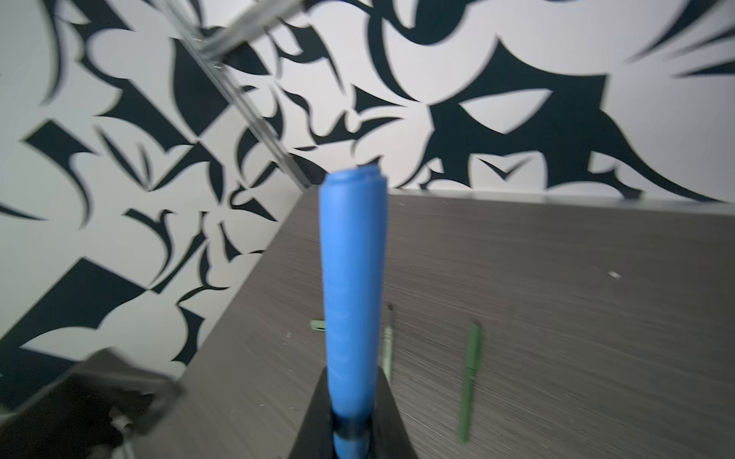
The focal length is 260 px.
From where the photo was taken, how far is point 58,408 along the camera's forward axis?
0.16 meters

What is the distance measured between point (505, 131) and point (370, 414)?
475 mm

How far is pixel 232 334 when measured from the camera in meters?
0.61

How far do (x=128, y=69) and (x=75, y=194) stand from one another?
256 mm

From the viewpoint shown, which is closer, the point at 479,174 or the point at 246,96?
the point at 479,174

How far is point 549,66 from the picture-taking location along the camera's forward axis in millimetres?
332

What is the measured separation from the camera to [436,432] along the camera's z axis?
0.33 meters

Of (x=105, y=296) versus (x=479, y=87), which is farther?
(x=105, y=296)

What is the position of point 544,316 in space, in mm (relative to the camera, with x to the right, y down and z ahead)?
(263, 107, 348)

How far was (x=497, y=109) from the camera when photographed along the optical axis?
15.81 inches

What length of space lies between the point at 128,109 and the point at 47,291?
363 millimetres

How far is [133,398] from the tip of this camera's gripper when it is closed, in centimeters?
18.1

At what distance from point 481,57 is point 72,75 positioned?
70.0cm

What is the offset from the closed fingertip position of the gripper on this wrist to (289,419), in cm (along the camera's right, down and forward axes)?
(-10.0, 24.3, 33.5)

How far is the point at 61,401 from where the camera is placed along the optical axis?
162 millimetres

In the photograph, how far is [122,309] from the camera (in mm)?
569

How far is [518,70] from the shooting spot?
1.152ft

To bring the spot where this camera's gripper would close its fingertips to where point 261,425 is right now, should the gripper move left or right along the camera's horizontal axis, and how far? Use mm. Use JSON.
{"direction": "left", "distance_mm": 153}

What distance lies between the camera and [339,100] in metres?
0.54

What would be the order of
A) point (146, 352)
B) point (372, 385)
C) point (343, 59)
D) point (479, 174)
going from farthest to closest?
point (146, 352) > point (479, 174) > point (343, 59) > point (372, 385)

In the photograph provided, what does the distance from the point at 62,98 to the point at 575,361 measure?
34.88 inches

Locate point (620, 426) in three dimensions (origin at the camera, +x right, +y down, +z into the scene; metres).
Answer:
(0.279, 0.187, 0.265)

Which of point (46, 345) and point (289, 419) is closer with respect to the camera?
point (289, 419)

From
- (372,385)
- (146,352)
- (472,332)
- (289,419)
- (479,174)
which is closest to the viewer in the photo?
(372,385)

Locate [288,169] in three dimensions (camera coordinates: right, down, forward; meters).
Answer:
(-0.203, -0.188, 0.827)

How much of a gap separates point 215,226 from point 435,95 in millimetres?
607

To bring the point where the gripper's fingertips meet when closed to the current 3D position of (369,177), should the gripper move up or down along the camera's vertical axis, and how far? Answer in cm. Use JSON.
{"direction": "up", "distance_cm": 5.9}
